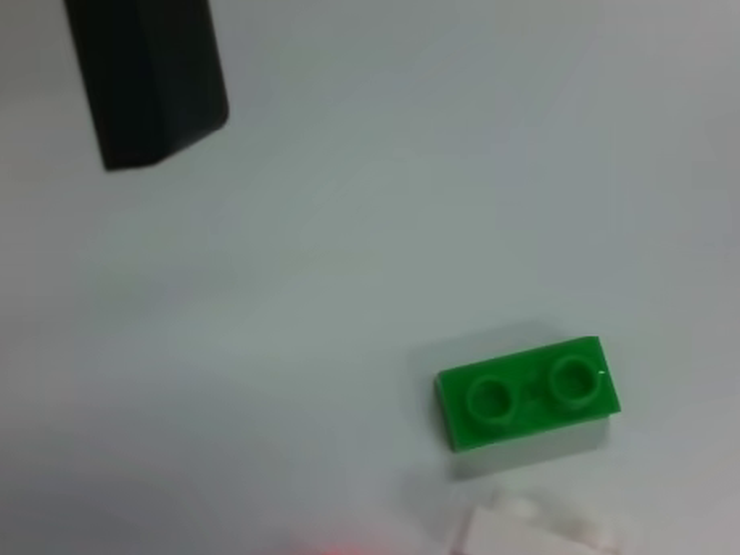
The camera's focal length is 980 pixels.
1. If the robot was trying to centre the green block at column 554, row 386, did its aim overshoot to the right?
No
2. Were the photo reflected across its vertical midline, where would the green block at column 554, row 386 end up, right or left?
Left
